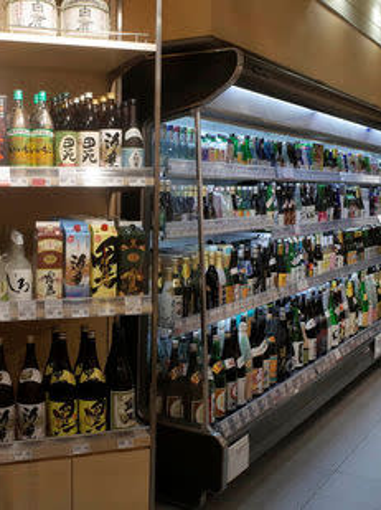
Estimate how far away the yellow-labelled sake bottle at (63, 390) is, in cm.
224.2
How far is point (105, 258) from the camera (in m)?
2.08
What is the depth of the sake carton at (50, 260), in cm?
202.1
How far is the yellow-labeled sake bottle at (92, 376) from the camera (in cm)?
224.8
